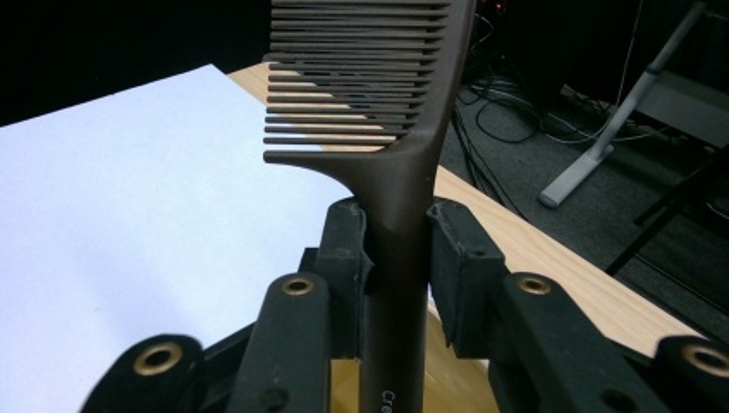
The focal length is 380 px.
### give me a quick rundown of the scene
A black two-jaw gripper is holding a dark comb upright by its handle, over a light wood table with a big white sheet on the left. Something yellowish is partly visible behind the gripper at the bottom. In the background on the right there's a dark grey floor with loose cables and what look like furniture legs.

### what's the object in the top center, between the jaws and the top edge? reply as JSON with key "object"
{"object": "comb"}

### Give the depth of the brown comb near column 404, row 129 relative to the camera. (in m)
0.080 meters.

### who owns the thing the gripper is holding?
Can't tell who owns it from a photo.

